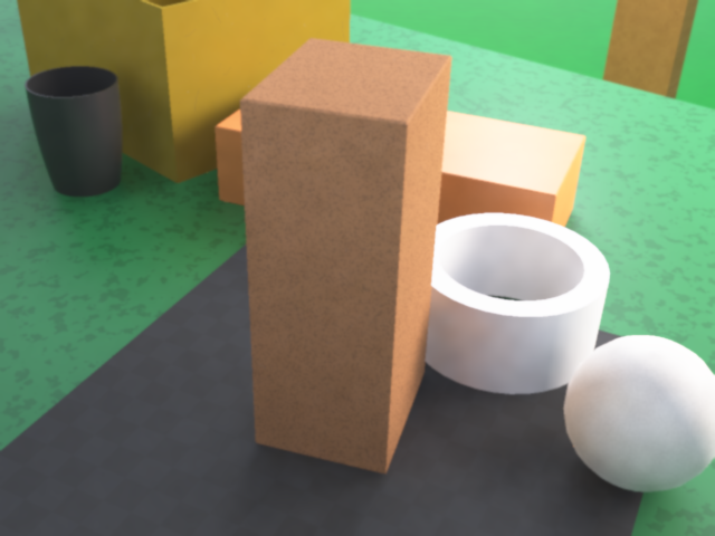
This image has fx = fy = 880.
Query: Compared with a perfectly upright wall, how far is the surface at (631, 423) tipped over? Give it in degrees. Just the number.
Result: 27
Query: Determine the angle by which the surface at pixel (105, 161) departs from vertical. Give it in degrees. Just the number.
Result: 7
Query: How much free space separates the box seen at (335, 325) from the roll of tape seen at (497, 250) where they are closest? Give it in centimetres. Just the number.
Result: 0.7
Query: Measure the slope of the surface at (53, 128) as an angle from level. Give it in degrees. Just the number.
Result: 87
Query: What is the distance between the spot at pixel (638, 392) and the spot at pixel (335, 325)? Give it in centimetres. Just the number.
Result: 12.5
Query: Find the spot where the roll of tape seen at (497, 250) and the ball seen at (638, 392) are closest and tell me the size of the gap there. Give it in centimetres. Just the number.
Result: 2.6
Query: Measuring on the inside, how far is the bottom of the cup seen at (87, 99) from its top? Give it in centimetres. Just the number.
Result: 7.2
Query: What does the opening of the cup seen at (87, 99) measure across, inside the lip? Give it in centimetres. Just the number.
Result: 5.7
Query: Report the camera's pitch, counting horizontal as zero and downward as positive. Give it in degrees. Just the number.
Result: 32
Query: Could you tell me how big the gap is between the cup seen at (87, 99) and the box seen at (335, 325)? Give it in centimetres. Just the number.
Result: 22.3
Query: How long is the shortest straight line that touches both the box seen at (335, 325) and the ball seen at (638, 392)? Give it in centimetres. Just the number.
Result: 7.1
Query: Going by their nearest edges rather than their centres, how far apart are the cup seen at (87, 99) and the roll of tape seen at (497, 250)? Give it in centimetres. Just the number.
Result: 24.2
